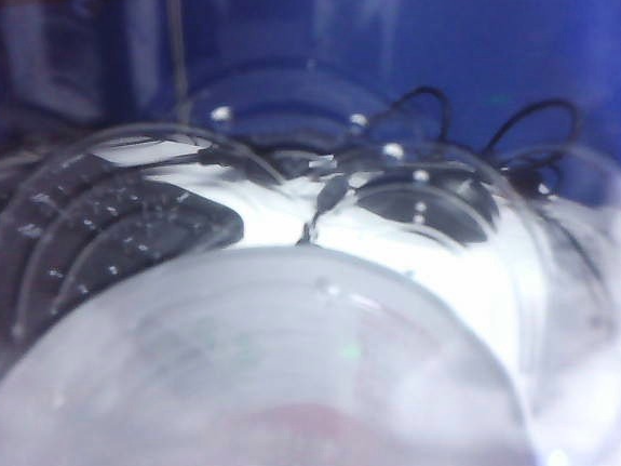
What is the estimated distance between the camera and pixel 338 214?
362mm

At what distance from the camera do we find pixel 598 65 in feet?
1.576

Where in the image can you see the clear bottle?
[253, 373]

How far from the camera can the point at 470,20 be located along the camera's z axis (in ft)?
1.641

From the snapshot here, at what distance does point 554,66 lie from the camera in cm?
49.2

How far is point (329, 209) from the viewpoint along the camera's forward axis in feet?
1.201

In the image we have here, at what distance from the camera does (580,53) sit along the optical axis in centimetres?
48.1
